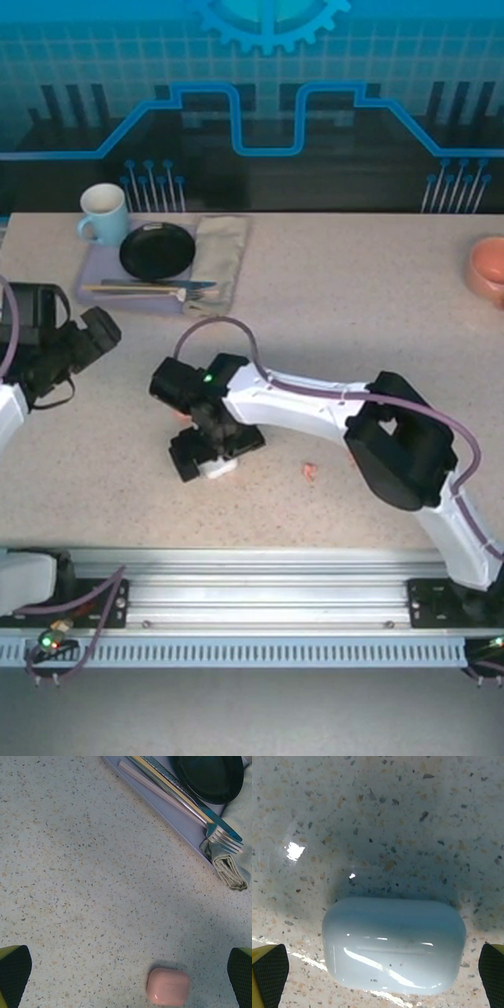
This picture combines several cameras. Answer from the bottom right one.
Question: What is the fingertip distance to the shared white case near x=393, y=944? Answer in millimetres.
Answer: 9 mm

